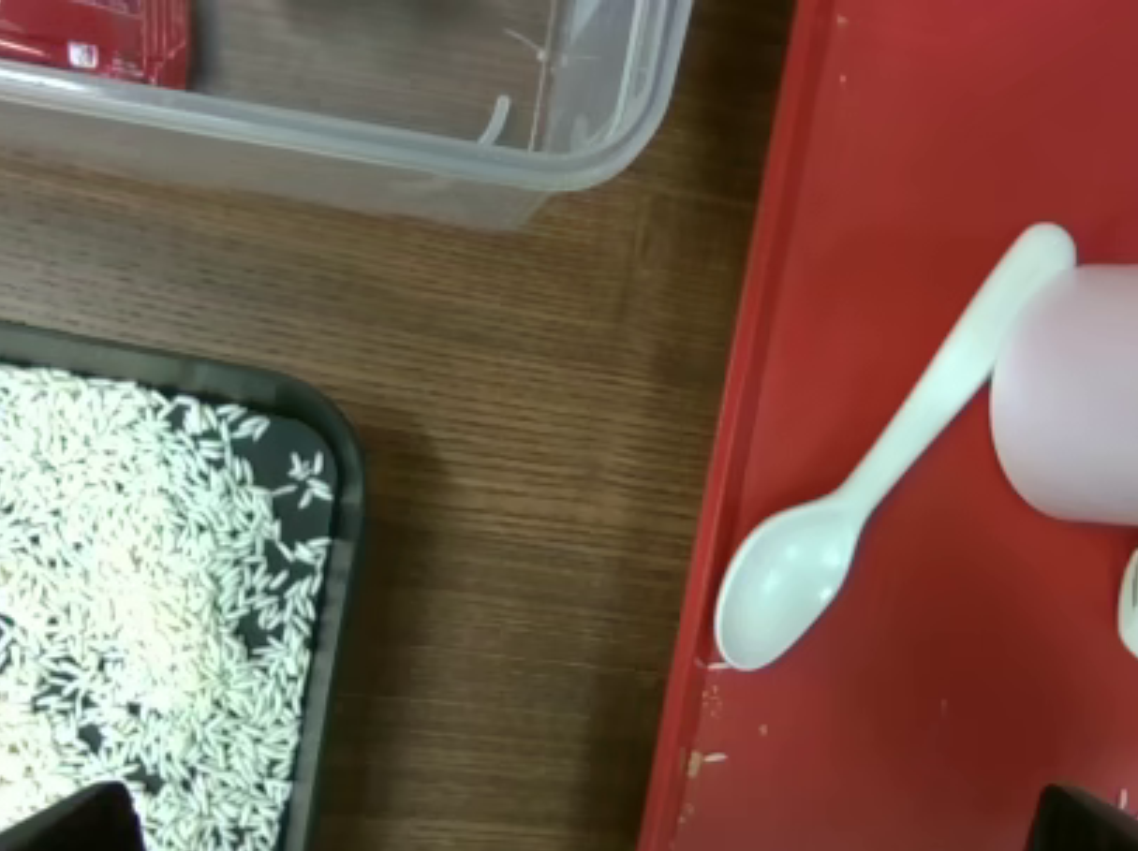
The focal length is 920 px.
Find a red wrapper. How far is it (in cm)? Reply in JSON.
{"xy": [144, 54], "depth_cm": 22.3}
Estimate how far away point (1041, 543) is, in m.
0.283
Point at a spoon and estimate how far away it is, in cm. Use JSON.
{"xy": [793, 560], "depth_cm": 26.0}
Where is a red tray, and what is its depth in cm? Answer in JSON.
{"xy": [987, 116], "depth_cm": 26.6}
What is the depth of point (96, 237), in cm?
22.7
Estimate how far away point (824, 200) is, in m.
0.259
